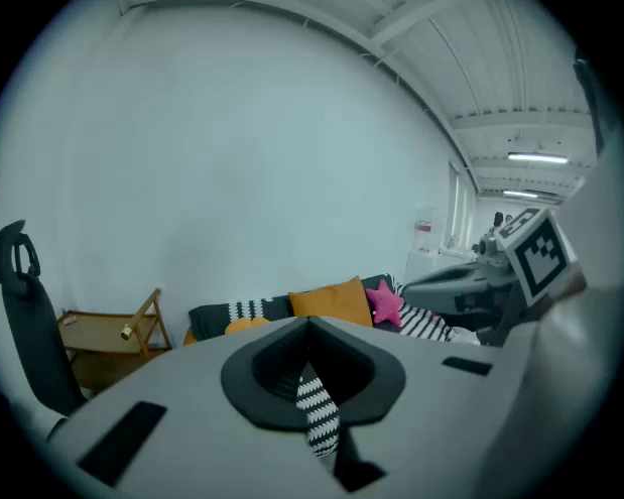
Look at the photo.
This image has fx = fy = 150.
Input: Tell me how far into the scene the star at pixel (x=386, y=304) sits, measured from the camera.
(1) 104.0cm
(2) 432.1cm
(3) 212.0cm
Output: (1)
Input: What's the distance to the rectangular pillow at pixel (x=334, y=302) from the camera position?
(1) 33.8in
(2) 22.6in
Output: (1)
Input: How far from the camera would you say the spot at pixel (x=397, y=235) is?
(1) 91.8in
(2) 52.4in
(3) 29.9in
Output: (2)
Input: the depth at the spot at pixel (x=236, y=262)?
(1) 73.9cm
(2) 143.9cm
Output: (1)
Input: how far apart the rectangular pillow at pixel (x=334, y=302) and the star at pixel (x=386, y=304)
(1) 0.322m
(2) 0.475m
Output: (2)
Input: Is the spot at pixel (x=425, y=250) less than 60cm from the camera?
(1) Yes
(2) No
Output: (2)
